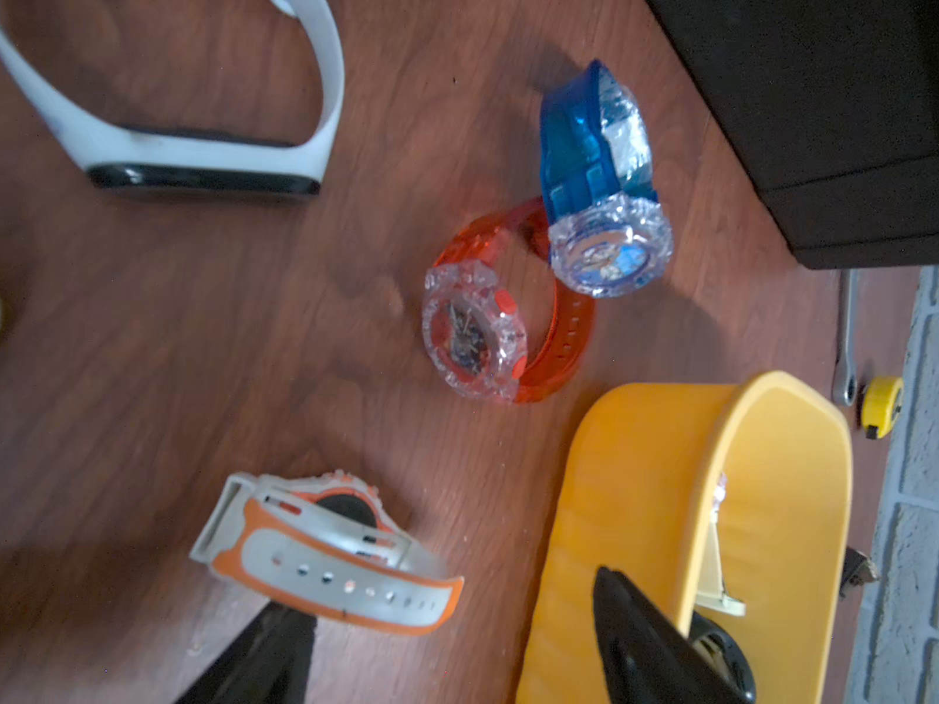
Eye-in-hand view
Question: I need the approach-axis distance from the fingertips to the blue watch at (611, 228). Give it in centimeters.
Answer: 5.2 cm

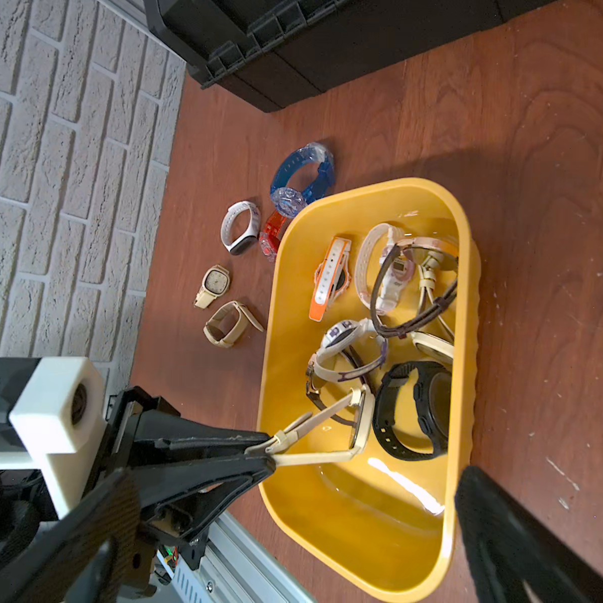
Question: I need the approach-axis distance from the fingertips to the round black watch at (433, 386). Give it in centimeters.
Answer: 11.5 cm

